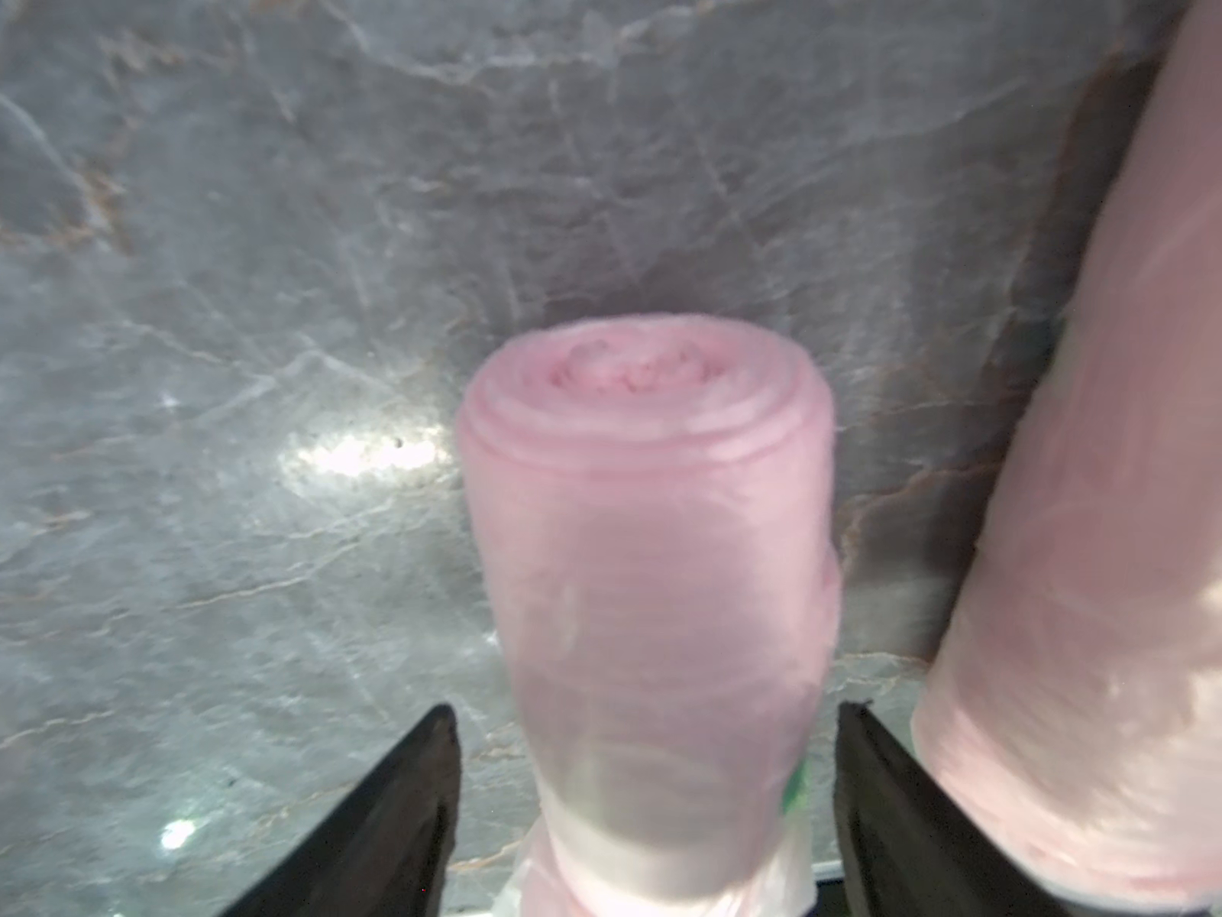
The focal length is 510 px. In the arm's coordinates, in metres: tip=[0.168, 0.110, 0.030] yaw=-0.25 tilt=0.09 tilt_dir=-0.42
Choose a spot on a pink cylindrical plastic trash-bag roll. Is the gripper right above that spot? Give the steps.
Pink cylindrical plastic trash-bag roll: pixel (1146, 704)
Where the gripper would land: (645, 740)
Gap right in the image: about 0.071 m
Gap up in the image: about 0.024 m
Image right, in the arm's axes = (cos(yaw), sin(yaw)) = (cos(-0.25), sin(-0.25)) = (0.969, -0.247)
Image up, in the arm's axes = (-sin(yaw), cos(yaw)) = (0.247, 0.969)
Move = gap right * image right + gap up * image up = 0.071 * (0.969, -0.247) + 0.024 * (0.247, 0.969) = (0.075, 0.006) m
New position = tip + move = (0.168, 0.110) + (0.075, 0.006) = (0.243, 0.116) m
Distance to move = sqrt(0.075^2 + 0.006^2) = 0.075 m
Lined up (within 0.02 m)? 0.075 >= 0.02, so no
